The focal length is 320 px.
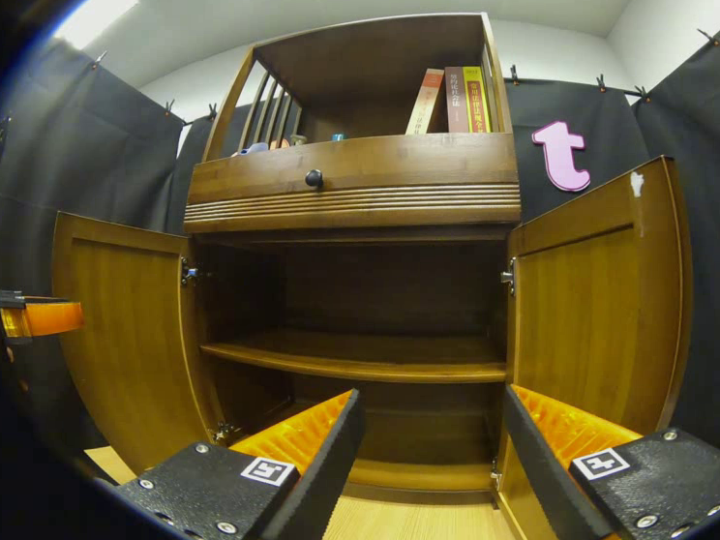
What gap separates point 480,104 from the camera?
1.755 feet

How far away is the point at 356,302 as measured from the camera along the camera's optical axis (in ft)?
2.81

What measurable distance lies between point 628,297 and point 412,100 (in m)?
0.95

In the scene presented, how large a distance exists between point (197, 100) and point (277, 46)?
176.3cm

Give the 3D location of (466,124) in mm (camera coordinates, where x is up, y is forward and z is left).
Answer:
(339, 541, -208)

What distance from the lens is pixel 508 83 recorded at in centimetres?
89.2

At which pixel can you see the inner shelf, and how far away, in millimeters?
(351, 361), 526 millimeters

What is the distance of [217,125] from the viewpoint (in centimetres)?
56.3

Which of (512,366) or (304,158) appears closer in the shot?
(512,366)

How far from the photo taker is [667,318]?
0.312ft

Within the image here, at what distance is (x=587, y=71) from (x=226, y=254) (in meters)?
2.25

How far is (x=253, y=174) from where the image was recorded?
0.48 m

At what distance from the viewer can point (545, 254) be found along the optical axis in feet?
0.89

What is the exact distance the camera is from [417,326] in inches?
31.48

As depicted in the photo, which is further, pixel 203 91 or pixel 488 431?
pixel 203 91

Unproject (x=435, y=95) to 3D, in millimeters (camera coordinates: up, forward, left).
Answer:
(443, 577, -152)

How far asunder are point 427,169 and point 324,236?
0.598 feet

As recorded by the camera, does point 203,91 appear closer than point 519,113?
No
